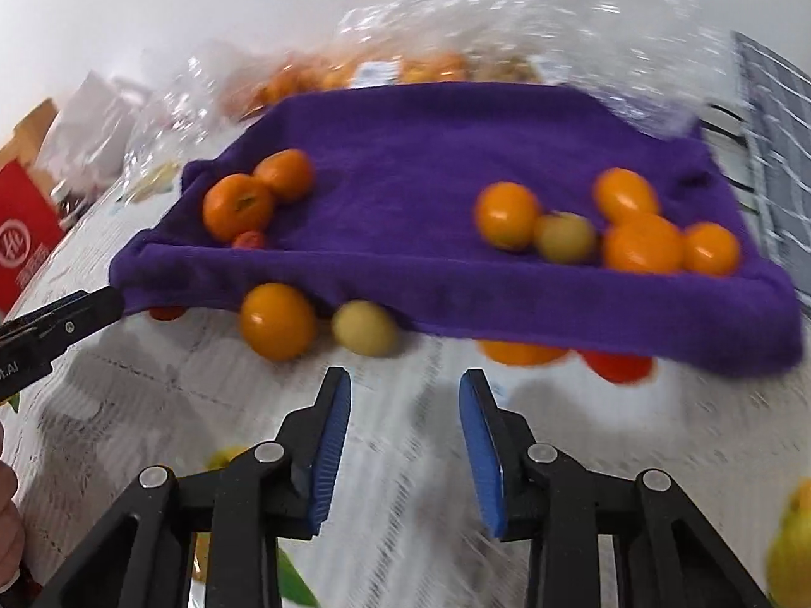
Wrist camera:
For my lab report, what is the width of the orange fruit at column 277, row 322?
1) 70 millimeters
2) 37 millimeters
2
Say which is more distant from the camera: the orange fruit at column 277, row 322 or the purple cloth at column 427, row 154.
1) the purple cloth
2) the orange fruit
1
